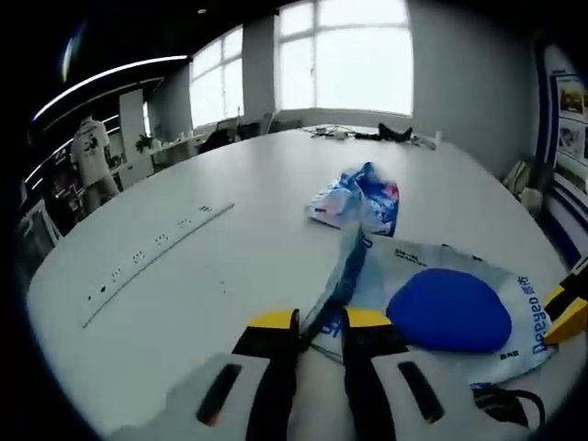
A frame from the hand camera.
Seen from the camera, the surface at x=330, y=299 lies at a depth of 0.121 m.
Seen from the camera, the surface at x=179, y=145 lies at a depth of 2.303 m.
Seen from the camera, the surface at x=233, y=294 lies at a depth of 0.139 m.
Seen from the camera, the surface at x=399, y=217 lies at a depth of 0.229 m.
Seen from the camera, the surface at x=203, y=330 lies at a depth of 0.109 m.
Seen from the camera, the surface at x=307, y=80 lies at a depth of 1.924 m.
